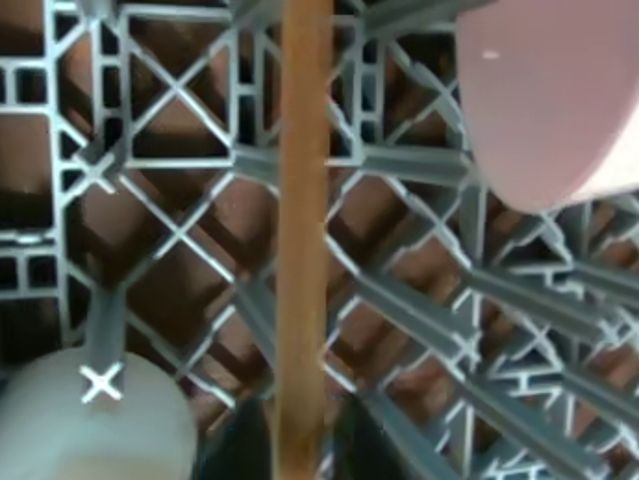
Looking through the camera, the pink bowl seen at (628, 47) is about 108 mm away.
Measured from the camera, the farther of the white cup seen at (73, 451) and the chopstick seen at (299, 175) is the white cup.
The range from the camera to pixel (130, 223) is 230 mm.
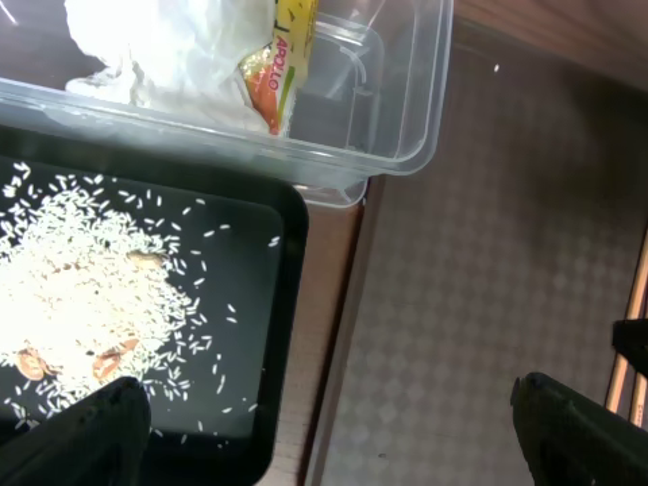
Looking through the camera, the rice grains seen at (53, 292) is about 273 mm away.
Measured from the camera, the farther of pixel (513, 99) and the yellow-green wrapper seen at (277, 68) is pixel (513, 99).
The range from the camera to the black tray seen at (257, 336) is 298 mm.
